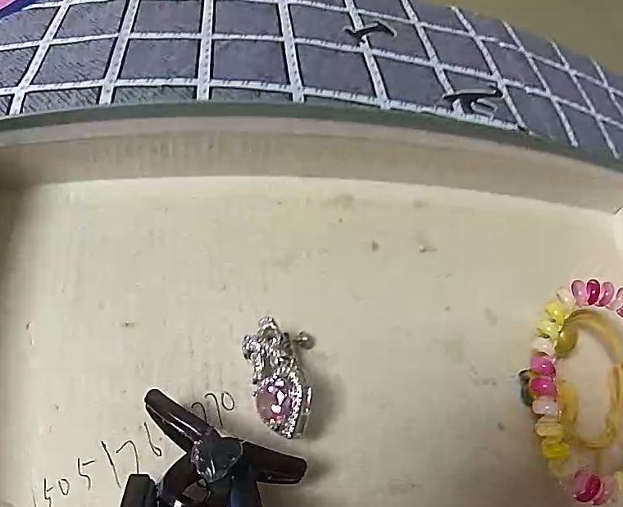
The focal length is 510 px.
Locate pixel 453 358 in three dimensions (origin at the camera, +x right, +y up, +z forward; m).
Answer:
(0.047, -0.032, 0.159)

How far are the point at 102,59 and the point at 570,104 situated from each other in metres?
0.259

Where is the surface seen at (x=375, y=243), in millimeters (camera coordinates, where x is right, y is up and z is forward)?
(22, 4, 175)

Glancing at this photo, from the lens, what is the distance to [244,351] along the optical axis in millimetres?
140

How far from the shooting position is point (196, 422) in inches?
4.78

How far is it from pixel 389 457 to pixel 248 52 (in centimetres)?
18.2

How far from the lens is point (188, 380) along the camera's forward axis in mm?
135

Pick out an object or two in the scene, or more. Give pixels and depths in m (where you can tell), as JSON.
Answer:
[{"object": "bracelet", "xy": [590, 406]}, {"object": "pink stone", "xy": [279, 386], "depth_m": 0.130}, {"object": "cream tray", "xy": [352, 184], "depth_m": 0.187}, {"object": "black hair clip", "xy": [221, 450], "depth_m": 0.112}]

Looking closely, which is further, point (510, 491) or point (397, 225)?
point (397, 225)

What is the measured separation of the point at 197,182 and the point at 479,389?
11.7 cm

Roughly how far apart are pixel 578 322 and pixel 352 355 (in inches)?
3.71

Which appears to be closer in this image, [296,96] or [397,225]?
[397,225]

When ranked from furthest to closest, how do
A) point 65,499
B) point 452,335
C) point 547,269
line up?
point 547,269 → point 452,335 → point 65,499

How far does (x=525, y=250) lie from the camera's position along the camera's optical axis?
0.194 m

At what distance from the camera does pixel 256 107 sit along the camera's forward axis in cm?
15.8

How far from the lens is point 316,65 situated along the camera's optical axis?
228mm

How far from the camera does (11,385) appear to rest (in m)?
0.121

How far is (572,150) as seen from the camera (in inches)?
7.55
